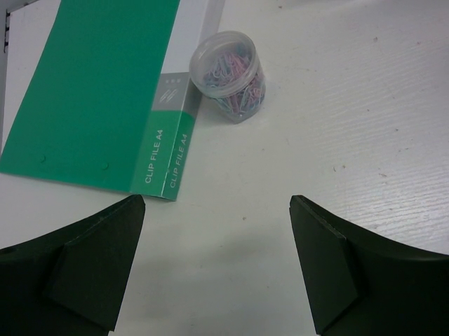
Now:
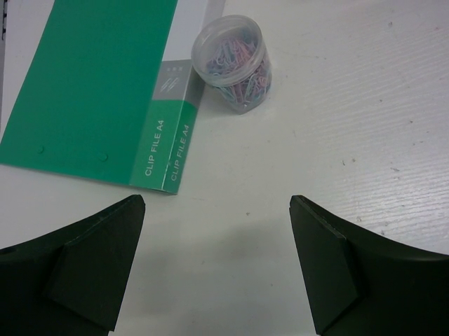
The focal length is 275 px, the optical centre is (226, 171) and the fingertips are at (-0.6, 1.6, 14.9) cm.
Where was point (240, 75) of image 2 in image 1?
[235, 87]
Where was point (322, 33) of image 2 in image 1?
[312, 47]
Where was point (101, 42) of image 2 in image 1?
[102, 54]
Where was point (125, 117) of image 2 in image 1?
[126, 127]
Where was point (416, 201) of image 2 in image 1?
[403, 204]
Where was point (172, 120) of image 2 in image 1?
[170, 129]
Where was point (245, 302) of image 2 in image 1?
[244, 306]
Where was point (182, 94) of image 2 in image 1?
[180, 104]
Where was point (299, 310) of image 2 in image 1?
[297, 313]
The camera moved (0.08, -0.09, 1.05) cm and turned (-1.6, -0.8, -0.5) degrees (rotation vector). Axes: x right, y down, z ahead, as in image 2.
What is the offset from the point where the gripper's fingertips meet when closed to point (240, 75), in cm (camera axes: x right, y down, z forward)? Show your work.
Match in image 1: (235, 87)
Lens distortion: small
Corrected for the turn = (235, 87) rotated by (1.6, 0.8, 0.5) degrees = (240, 79)
Disparity in y = 79 - 75 = 4 px, too small to triangulate
Estimated depth: about 20.3 cm
Right of the camera = (x - centre x) * depth / focal length = (240 - 226) * 20.3 / 275 = 1.0 cm
Down from the camera = (y - centre y) * depth / focal length = (75 - 171) * 20.3 / 275 = -7.1 cm
Offset = (right, down, depth) - fingertips = (1.0, -7.1, 20.3) - (-0.6, 1.6, 14.9) = (1.6, -8.7, 5.4) cm
Would the fingertips close on that exact spot? no
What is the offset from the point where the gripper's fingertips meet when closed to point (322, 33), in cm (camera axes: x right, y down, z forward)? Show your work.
Match in image 1: (312, 47)
Lens distortion: small
Corrected for the turn = (312, 47) rotated by (1.6, 0.8, 0.5) degrees = (319, 38)
Disparity in y = 38 - 33 = 5 px, too small to triangulate
Estimated depth: about 24.5 cm
Right of the camera: about 8.6 cm
Down from the camera: about -12.5 cm
Offset = (right, down, depth) - fingertips = (8.6, -12.5, 24.5) - (-0.6, 1.6, 14.9) = (9.2, -14.1, 9.6) cm
Would the fingertips close on that exact spot? no
